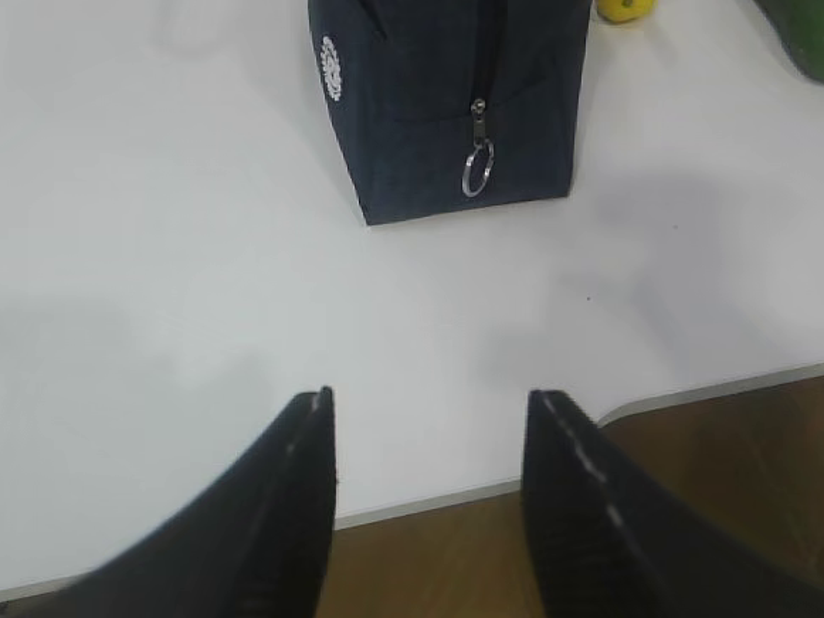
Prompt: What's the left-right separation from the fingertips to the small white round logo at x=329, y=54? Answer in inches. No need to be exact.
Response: 2 in to the left to line up with the small white round logo at x=329, y=54.

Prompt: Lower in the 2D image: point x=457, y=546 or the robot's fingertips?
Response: Point x=457, y=546 is lower in the 2D image.

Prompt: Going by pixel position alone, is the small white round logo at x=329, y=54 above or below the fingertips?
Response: In the image, the small white round logo at x=329, y=54 is above the fingertips.

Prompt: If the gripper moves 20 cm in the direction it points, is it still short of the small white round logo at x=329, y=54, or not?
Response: Yes

